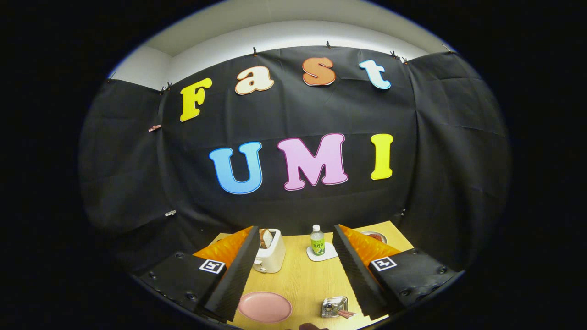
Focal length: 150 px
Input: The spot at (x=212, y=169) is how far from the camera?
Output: 81.1 cm
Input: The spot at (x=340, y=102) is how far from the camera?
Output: 73.8 cm
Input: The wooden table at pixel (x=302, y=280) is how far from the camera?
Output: 45.8 cm
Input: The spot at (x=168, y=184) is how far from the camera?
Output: 78.7 cm
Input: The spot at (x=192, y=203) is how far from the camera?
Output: 85.9 cm
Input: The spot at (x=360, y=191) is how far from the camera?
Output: 83.9 cm
